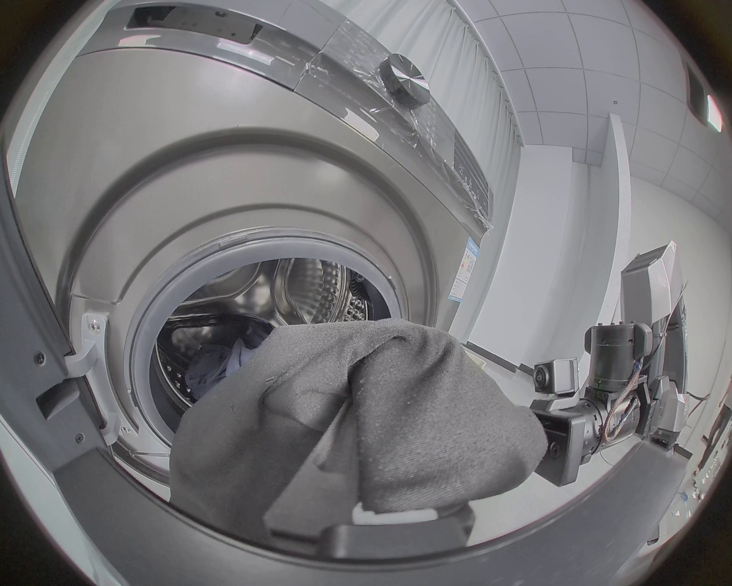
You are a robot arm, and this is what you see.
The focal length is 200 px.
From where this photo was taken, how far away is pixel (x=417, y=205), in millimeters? 202 mm
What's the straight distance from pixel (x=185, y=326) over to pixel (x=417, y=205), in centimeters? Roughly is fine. 49 cm
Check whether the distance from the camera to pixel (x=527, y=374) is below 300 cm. Yes
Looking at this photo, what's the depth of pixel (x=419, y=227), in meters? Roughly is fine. 0.22 m
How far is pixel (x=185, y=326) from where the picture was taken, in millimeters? 331 mm
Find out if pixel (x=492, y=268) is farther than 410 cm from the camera No
